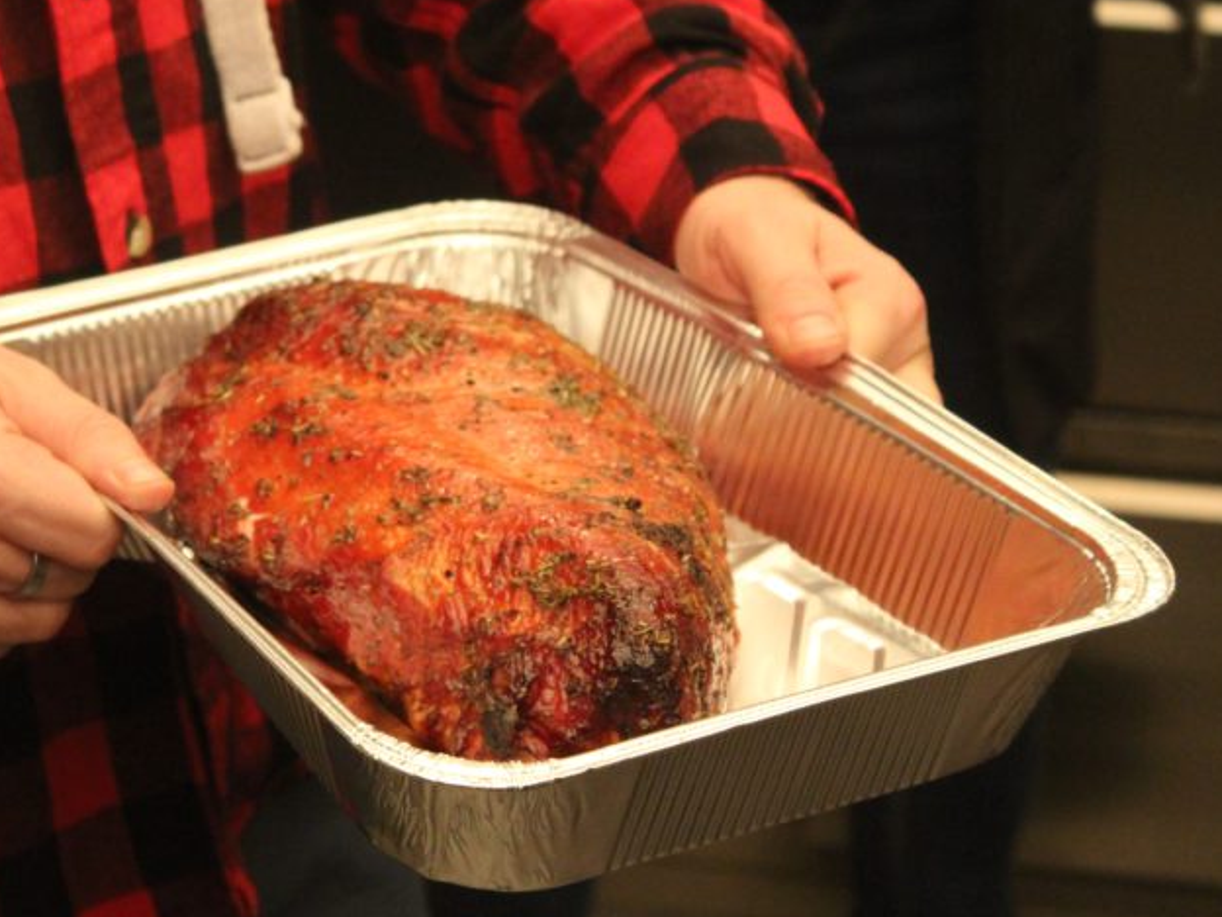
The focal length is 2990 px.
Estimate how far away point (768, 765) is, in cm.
73.5
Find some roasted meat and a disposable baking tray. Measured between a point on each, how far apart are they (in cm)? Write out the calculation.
Roasted meat: pixel (453, 516), depth ~ 80.5 cm
Disposable baking tray: pixel (811, 524), depth ~ 89.1 cm
Offset in the image plane ~ 11.3 cm
Depth offset = 89.1 - 80.5 = 8.6 cm
Total distance = sqrt(offset in the image plane**2 + depth offset**2) = sqrt(11.3**2 + 8.6**2) = 14.2 cm
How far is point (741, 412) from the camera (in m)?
0.92
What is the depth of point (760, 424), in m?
0.91
